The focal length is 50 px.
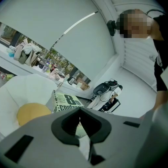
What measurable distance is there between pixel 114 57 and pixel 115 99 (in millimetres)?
1743

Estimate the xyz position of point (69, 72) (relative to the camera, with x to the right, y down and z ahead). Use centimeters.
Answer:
(-45.3, -35.6, 148.4)

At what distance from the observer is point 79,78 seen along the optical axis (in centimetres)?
174.4

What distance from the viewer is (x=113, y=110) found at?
188.8 cm

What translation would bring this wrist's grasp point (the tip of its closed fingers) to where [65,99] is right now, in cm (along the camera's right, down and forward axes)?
(-9.5, 2.7, 12.7)

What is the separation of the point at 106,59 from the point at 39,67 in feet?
7.100

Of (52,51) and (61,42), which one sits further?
(52,51)

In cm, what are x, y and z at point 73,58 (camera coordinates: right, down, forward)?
(-24.5, -61.5, 111.6)

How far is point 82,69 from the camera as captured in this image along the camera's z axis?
4.707ft

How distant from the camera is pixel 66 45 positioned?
0.850 meters

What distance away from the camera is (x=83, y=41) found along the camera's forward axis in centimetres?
97.3

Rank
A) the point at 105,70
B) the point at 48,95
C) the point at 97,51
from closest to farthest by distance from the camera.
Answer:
1. the point at 48,95
2. the point at 97,51
3. the point at 105,70

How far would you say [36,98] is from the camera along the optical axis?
44.4cm

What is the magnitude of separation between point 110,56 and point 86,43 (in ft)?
4.264

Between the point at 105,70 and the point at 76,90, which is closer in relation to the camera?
the point at 76,90

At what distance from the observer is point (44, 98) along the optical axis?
531mm

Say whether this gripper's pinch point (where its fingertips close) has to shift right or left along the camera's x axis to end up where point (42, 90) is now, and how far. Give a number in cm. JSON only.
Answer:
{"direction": "left", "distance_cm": 54.6}

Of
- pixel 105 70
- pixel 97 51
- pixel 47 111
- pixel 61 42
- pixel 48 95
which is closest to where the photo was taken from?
pixel 47 111

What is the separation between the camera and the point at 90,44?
1.103 metres

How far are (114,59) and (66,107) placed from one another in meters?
2.409

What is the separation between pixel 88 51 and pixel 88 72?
0.623 metres

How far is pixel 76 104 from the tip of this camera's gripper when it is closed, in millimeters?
162

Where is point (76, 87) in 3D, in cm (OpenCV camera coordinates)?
(-22.3, 11.0, 155.7)

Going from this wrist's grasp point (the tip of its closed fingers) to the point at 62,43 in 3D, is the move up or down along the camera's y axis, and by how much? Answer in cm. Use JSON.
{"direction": "up", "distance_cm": 87.2}

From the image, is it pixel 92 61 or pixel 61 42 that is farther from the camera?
pixel 92 61

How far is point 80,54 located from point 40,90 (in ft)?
3.807

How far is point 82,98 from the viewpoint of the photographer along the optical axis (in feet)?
6.965
